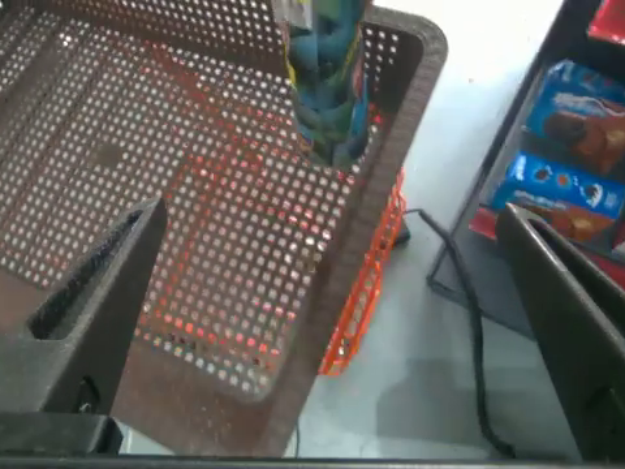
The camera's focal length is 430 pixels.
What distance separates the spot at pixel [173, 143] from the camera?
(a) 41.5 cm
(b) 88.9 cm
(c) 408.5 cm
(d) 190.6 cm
a
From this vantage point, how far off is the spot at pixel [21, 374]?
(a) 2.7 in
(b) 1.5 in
a
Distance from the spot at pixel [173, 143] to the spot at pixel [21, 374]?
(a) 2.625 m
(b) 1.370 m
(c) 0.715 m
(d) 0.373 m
d
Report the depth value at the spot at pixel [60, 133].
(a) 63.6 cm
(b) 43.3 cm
b
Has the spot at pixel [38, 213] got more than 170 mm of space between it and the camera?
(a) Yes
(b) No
a
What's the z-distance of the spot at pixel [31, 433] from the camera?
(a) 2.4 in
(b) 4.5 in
a
